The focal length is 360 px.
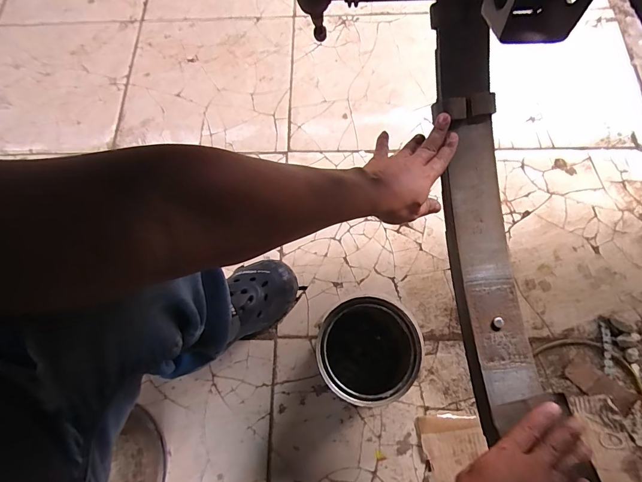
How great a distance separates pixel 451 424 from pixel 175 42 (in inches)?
41.29

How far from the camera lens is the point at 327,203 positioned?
1.002 ft

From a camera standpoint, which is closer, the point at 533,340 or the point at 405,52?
the point at 533,340

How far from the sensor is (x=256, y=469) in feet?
1.975

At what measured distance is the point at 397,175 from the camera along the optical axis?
0.402 meters

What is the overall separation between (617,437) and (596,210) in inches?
16.84

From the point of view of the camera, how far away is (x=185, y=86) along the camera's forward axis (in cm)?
84.5

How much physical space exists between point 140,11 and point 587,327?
49.18 inches

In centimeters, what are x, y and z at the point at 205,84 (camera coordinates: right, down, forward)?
(-27.7, -37.6, 85.8)

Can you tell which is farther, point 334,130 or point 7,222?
point 334,130

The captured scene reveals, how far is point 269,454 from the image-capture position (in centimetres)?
61.1

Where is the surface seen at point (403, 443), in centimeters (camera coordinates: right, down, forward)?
(14.3, 34.9, 61.8)

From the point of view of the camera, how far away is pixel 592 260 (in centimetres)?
70.7

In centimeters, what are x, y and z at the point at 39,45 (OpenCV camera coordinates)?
(-69.0, -47.9, 87.6)

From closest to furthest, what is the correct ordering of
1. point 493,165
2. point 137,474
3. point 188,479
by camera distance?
point 493,165 → point 137,474 → point 188,479

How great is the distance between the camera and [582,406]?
24.39 inches

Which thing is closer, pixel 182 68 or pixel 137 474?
pixel 137 474

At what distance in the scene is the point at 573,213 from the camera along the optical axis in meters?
0.746

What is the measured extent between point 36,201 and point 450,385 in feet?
2.162

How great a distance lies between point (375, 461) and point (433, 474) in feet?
0.316

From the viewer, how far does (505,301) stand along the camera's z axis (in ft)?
1.434

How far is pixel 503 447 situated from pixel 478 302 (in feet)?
0.507

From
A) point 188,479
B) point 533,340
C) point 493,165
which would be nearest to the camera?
point 493,165
